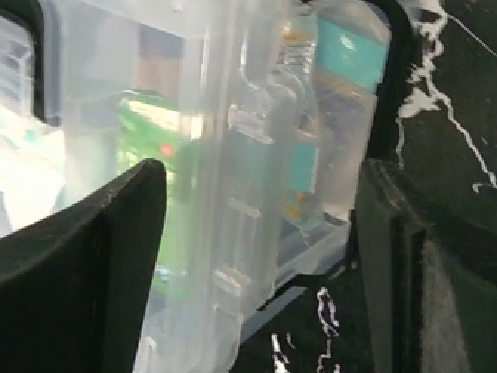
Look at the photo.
- how far r the fingers from the dark handle near <14, 3>
(A) 50.3 cm
(B) 10.1 cm
(C) 17.3 cm
(D) 29.5 cm
- (B)
